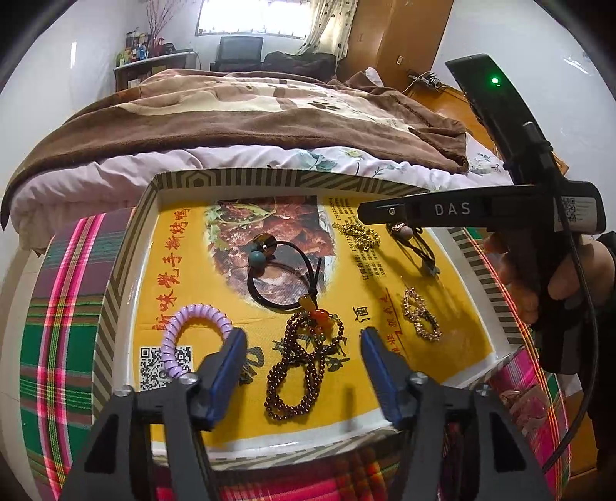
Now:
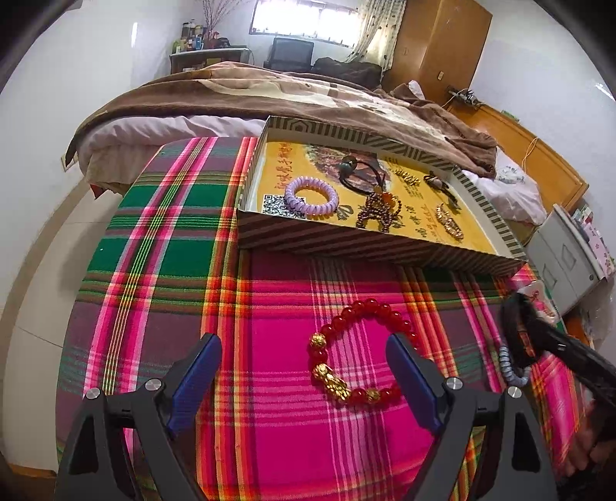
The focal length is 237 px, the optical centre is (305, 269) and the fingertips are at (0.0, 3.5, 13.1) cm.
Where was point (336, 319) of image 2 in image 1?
out of view
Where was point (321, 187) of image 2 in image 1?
[213, 322]
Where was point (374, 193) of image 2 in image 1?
[300, 311]
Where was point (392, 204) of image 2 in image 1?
[328, 327]
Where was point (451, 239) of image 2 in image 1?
[423, 348]
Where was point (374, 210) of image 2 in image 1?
[299, 348]
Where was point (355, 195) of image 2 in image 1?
[270, 316]
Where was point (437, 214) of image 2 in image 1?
[403, 308]
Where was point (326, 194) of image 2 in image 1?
[221, 334]
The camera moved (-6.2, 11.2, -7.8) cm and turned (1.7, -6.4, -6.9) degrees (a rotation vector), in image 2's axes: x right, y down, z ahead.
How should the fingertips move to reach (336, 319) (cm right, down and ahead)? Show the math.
Same point in image 1: out of view, so can't triangulate
Estimated depth ≈ 14.0 cm
Right of the camera = (x − centre x) × depth / focal length = (336 − 305) × 14.0 / 237 = 1.8 cm
Down from the camera = (y − centre y) × depth / focal length = (319 − 269) × 14.0 / 237 = 3.0 cm
Offset = (right, down, depth) − fingertips = (1.8, 3.0, 14.0) − (0.0, 3.5, 13.1) = (1.8, -0.5, 0.9) cm
Would the fingertips close on that exact spot? maybe
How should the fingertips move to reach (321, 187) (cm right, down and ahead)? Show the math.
Same point in image 1: (213, 322)
Lens distortion: small
Without the rotation = (213, 322) rotated by (-1.7, 6.4, 6.9) degrees = (236, 318)
Shift in y = 318 − 187 = 131 px
Pixels from centre = 318 − 269 = 49 px
Depth = (focal length × move down − pixels from centre × move ahead) / shift = (237 × 11.2 − 49 × (-7.8)) / 131 = (2654.4 − (-382.2)) / 131 = 3036.6 / 131 = 23.2 cm
Right of the camera ≈ 1.7 cm
Down from the camera ≈ -8.4 cm
Offset = (right, down, depth) − fingertips = (1.7, -8.4, 23.2) − (0.0, 3.5, 13.1) = (1.7, -11.9, 10.1) cm
Would the fingertips close on that exact spot? no
